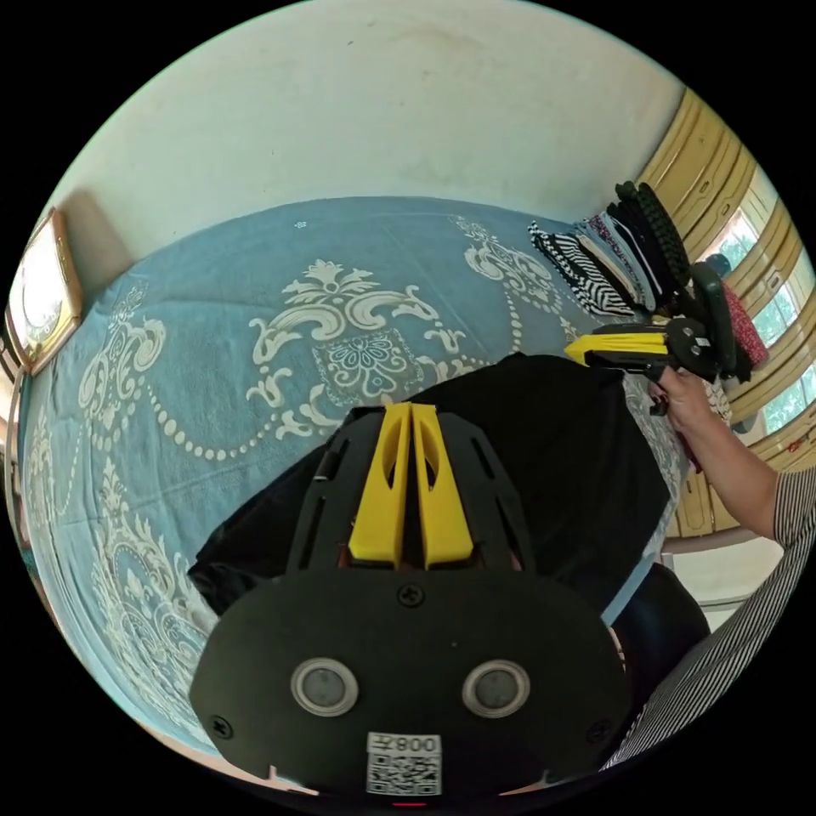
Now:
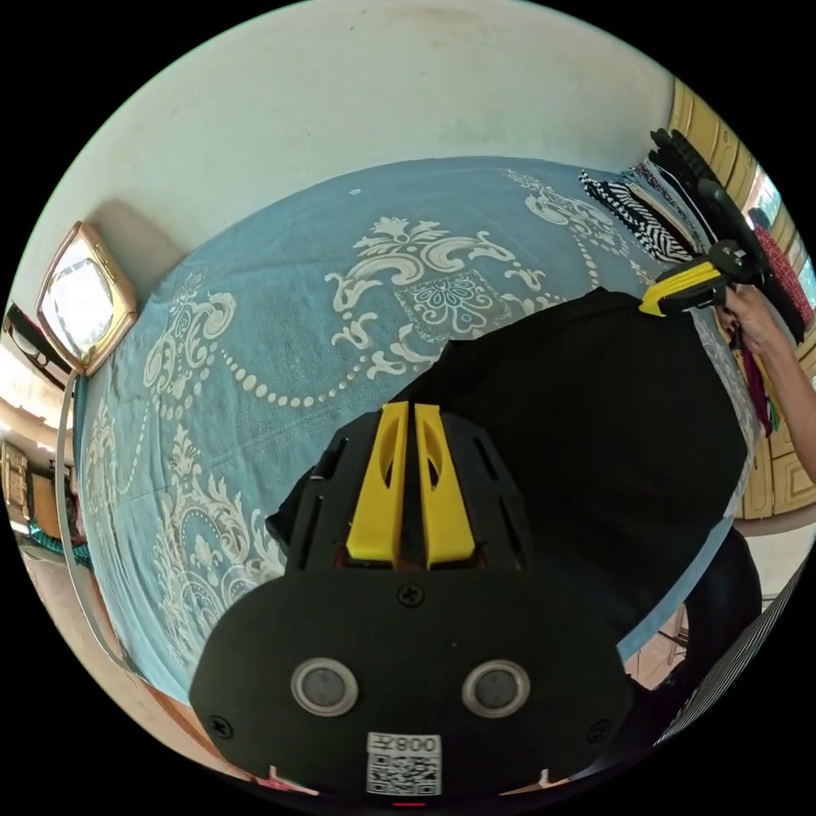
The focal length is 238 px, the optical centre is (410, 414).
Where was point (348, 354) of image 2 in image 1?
[260, 411]
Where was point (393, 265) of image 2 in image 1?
[316, 318]
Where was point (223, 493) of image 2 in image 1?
[149, 534]
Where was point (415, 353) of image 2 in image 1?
[322, 415]
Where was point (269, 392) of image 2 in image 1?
[187, 440]
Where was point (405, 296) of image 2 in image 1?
[321, 353]
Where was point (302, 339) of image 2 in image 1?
[220, 389]
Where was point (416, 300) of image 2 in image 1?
[331, 359]
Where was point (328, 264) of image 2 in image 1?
[254, 309]
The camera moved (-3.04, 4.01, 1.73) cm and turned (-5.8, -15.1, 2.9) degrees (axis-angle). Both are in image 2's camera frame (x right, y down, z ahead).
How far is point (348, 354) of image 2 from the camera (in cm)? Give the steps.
Same point in image 1: (260, 411)
Lens distortion: too large to triangulate
Depth: about 23.1 cm
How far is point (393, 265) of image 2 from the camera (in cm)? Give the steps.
Same point in image 1: (316, 318)
Lens distortion: too large to triangulate
Depth: about 26.0 cm
